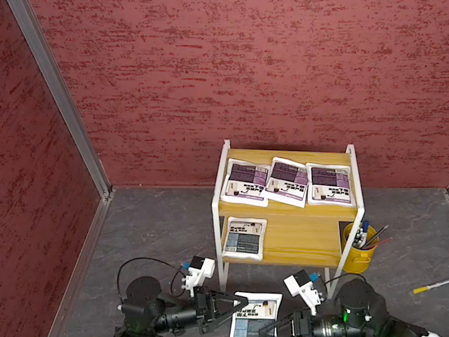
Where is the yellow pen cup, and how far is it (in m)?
(364, 238), 0.987 m
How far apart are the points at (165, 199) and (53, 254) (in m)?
0.366
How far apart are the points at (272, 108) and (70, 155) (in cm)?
60.3
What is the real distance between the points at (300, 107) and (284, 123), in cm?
6.7
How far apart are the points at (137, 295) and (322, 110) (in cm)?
71.5
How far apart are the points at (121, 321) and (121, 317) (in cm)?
1.1
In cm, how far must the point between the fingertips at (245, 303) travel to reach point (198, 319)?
10.9
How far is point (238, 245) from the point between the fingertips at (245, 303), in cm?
18.5
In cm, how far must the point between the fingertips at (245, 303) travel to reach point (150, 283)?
19.2
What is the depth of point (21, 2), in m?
0.804
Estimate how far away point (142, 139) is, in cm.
112.2
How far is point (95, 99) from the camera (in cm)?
101.6
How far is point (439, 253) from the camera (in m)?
1.079
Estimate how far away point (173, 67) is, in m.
0.937
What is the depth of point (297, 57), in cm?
91.5
